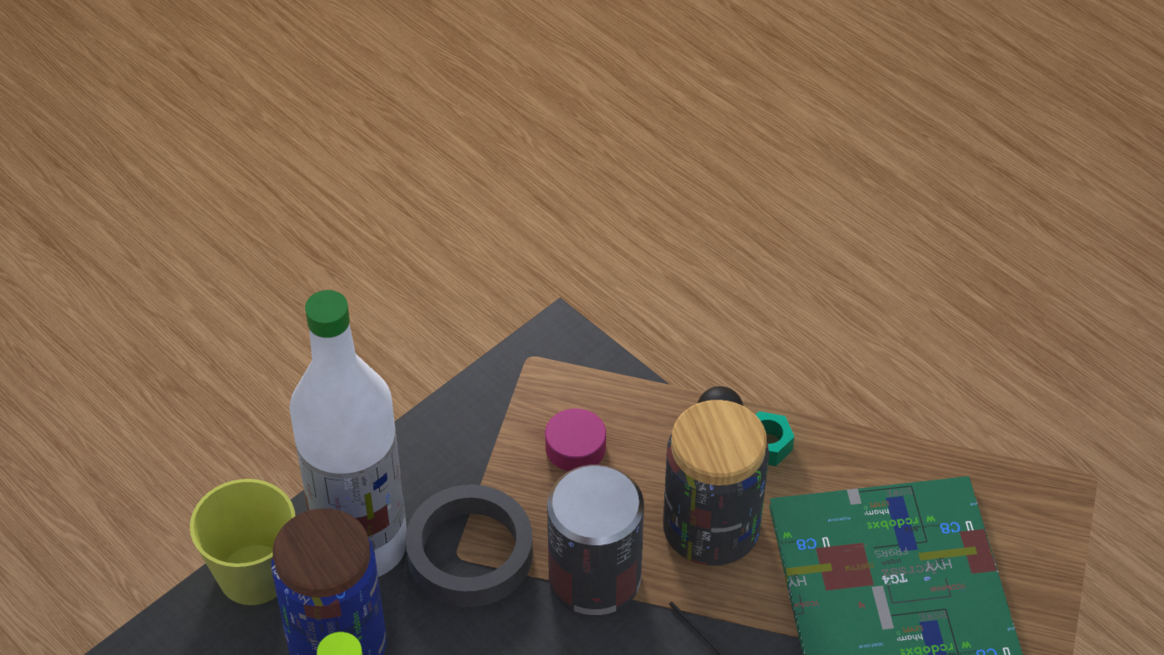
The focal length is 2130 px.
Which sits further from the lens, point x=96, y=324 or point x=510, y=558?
point x=96, y=324

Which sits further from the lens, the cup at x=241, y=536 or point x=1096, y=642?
point x=1096, y=642

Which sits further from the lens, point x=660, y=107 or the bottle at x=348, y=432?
point x=660, y=107

